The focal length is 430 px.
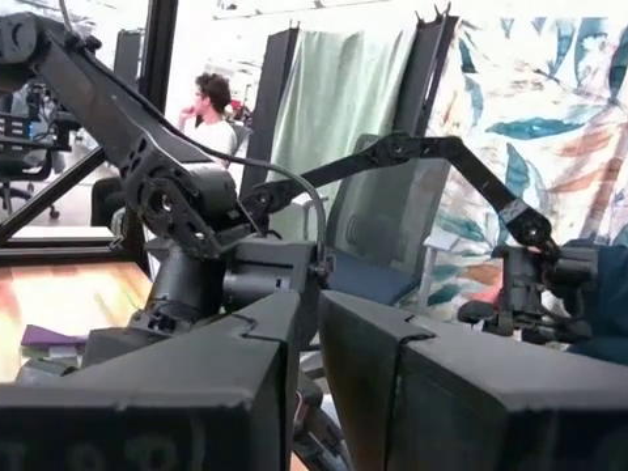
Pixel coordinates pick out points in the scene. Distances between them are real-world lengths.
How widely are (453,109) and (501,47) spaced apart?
0.315 m

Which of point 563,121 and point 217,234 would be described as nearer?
point 217,234

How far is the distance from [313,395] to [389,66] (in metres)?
2.256

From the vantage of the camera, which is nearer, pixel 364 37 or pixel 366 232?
pixel 366 232

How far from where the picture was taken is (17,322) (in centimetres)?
45.0

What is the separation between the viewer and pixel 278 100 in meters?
3.046

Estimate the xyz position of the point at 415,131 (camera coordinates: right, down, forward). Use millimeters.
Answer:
(501, -522, 2181)

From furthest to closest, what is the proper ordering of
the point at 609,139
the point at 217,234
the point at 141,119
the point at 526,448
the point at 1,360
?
1. the point at 609,139
2. the point at 1,360
3. the point at 141,119
4. the point at 217,234
5. the point at 526,448

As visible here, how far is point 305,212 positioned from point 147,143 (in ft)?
5.215

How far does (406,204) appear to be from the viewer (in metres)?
2.035

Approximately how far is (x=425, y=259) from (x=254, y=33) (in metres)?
2.737

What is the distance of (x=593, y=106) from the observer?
1773 millimetres

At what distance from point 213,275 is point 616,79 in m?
1.964

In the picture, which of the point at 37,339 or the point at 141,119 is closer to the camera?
the point at 141,119

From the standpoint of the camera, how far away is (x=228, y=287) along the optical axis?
1.061 feet

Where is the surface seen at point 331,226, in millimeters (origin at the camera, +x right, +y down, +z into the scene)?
(81, -42, 2124)

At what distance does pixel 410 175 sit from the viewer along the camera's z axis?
2.024 metres

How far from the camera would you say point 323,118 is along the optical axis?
2859 mm

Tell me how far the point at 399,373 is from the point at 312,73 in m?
3.017

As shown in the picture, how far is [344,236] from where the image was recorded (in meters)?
2.120

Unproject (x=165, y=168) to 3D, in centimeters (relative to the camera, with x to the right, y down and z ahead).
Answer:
(-11.5, -5.2, 31.8)

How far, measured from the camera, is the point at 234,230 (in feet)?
1.088

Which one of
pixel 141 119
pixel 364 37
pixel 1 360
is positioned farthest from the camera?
pixel 364 37
